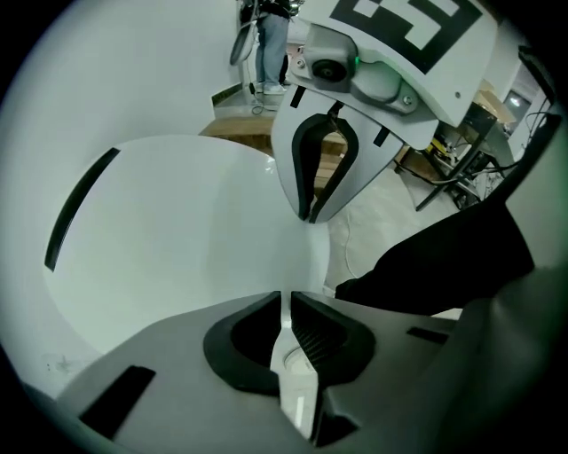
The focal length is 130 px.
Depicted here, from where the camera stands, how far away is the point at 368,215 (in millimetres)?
733

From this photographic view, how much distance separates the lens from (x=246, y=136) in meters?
0.75

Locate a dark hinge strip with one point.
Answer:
(70, 210)

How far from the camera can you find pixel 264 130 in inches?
30.11

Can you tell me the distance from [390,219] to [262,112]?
1228 mm

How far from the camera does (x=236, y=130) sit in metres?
0.76

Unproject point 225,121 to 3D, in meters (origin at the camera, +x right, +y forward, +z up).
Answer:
(-0.463, 0.848, 0.837)

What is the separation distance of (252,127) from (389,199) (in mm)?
1092

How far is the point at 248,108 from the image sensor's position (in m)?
0.85

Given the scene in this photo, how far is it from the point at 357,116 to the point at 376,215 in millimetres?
857

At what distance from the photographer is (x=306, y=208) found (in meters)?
0.12

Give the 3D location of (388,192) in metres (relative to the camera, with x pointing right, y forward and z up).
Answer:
(0.781, 0.851, 0.256)

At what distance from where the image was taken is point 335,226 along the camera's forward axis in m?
0.69

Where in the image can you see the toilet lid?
(187, 231)

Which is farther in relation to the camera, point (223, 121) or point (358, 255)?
point (223, 121)

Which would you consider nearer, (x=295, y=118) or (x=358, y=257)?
(x=295, y=118)

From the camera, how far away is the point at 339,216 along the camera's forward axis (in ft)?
2.35

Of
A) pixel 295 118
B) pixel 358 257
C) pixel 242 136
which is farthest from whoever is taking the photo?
pixel 242 136
